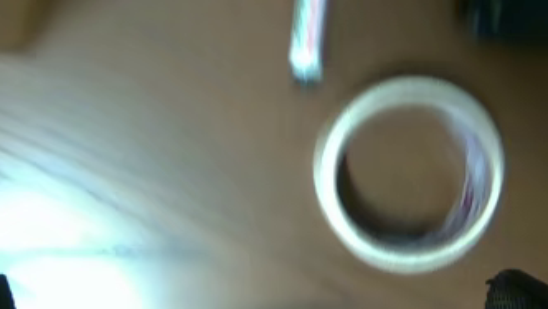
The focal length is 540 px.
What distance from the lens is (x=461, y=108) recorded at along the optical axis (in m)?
0.265

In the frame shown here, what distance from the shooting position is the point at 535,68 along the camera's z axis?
0.951ft

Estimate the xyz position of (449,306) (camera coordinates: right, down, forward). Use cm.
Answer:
(9.5, 8.2, 30.3)

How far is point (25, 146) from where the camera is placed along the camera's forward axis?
0.269 metres

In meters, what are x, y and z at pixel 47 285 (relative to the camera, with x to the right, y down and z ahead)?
(-0.120, 0.069, 0.280)

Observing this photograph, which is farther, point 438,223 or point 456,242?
point 438,223

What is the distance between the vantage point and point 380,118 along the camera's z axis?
11.23 inches

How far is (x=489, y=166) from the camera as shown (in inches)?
10.63

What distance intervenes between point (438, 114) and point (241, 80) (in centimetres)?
10.6

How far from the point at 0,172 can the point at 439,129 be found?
0.758ft

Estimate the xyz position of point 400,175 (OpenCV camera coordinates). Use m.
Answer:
(0.067, 0.011, 0.291)

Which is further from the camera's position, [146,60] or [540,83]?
[540,83]

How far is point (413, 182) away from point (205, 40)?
0.437 feet

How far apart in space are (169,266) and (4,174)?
0.323 ft

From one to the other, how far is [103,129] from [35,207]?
54mm

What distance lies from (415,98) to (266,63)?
0.076 meters

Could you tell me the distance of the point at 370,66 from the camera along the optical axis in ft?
0.923

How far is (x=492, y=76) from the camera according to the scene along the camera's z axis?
0.946ft

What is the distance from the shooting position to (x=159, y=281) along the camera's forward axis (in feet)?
0.938

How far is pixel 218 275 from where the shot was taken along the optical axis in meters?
0.288
